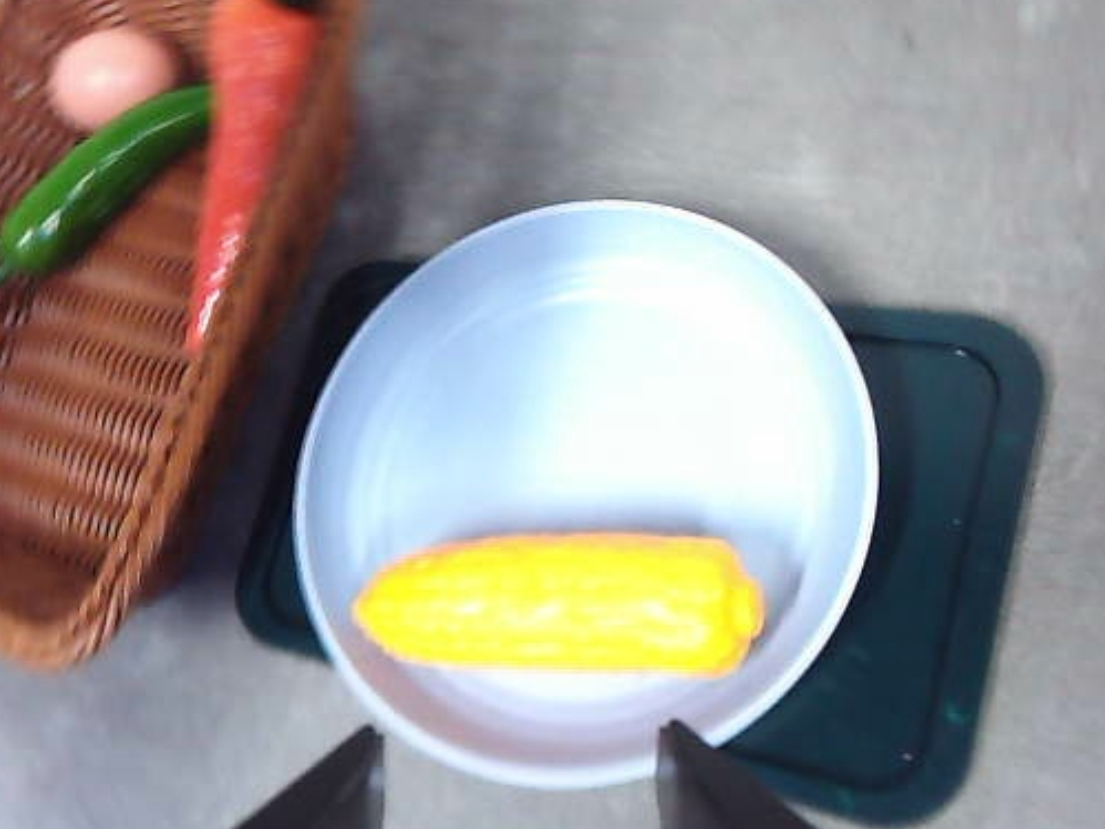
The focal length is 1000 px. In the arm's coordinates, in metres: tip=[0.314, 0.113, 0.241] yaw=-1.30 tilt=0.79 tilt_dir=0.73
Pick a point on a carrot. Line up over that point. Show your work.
Carrot: at (246, 142)
Where the gripper would land: (796, 817)
Gap right in the image ~ -0.167 m
Gap up in the image ~ 0.236 m
Image right, in the arm's axes = (cos(yaw), sin(yaw)) = (cos(-1.30), sin(-1.30)) = (0.267, -0.964)
Image up, in the arm's axes = (-sin(yaw), cos(yaw)) = (0.964, 0.267)
Move = gap right * image right + gap up * image up = -0.167 * (0.267, -0.964) + 0.236 * (0.964, 0.267) = (0.183, 0.224) m
Target = tip + move = (0.314, 0.113) + (0.183, 0.224) = (0.497, 0.337) m
Distance to move = sqrt(0.183**2 + 0.224**2) = 0.289 m
Already lined up (within 0.02 m)? 0.289 >= 0.02, so no
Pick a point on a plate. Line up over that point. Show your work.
Plate: at (590, 366)
Where the gripper would land: (796, 817)
Gap right in the image ~ -0.058 m
Gap up in the image ~ 0.156 m
Image right, in the arm's axes = (cos(yaw), sin(yaw)) = (cos(-1.30), sin(-1.30)) = (0.267, -0.964)
Image up, in the arm's axes = (-sin(yaw), cos(yaw)) = (0.964, 0.267)
Move = gap right * image right + gap up * image up = -0.058 * (0.267, -0.964) + 0.156 * (0.964, 0.267) = (0.135, 0.098) m
Target = tip + move = (0.314, 0.113) + (0.135, 0.098) = (0.449, 0.211) m
Distance to move = sqrt(0.135**2 + 0.098**2) = 0.167 m
Already lined up (within 0.02 m)? 0.167 >= 0.02, so no
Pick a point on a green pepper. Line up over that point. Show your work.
Green pepper: at (100, 176)
Where the gripper would land: (796, 817)
Gap right in the image ~ -0.255 m
Gap up in the image ~ 0.258 m
Image right, in the arm's axes = (cos(yaw), sin(yaw)) = (cos(-1.30), sin(-1.30)) = (0.267, -0.964)
Image up, in the arm's axes = (-sin(yaw), cos(yaw)) = (0.964, 0.267)
Move = gap right * image right + gap up * image up = -0.255 * (0.267, -0.964) + 0.258 * (0.964, 0.267) = (0.181, 0.315) m
Target = tip + move = (0.314, 0.113) + (0.181, 0.315) = (0.495, 0.428) m
Distance to move = sqrt(0.181**2 + 0.315**2) = 0.363 m
Already lined up (within 0.02 m)? 0.363 >= 0.02, so no
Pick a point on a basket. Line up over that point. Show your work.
Basket: at (60, 366)
Where the gripper would land: (796, 817)
Gap right in the image ~ -0.300 m
Gap up in the image ~ 0.192 m
Image right, in the arm's axes = (cos(yaw), sin(yaw)) = (cos(-1.30), sin(-1.30)) = (0.267, -0.964)
Image up, in the arm's axes = (-sin(yaw), cos(yaw)) = (0.964, 0.267)
Move = gap right * image right + gap up * image up = -0.300 * (0.267, -0.964) + 0.192 * (0.964, 0.267) = (0.105, 0.340) m
Target = tip + move = (0.314, 0.113) + (0.105, 0.340) = (0.419, 0.453) m
Distance to move = sqrt(0.105**2 + 0.340**2) = 0.356 m
Already lined up (within 0.02 m)? 0.356 >= 0.02, so no
